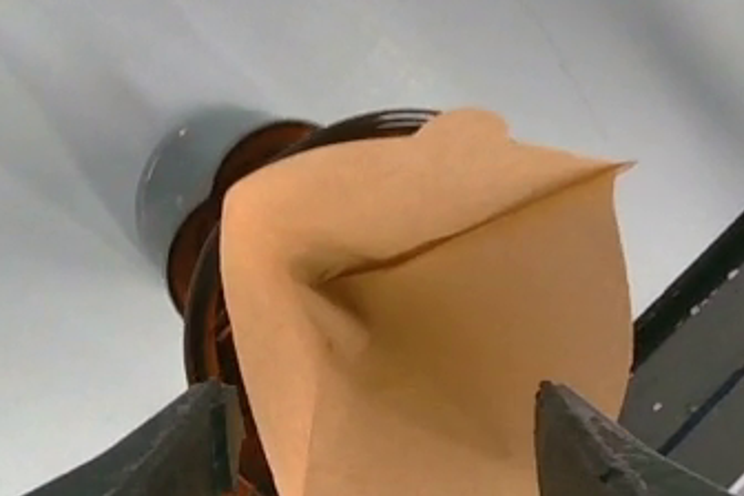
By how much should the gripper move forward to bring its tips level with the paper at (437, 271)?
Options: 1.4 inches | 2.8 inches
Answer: 2.8 inches
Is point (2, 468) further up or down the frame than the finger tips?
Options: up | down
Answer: down
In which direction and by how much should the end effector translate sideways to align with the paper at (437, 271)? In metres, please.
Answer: 0.015 metres to the right
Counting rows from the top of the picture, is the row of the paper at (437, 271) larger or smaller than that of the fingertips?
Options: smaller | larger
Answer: smaller
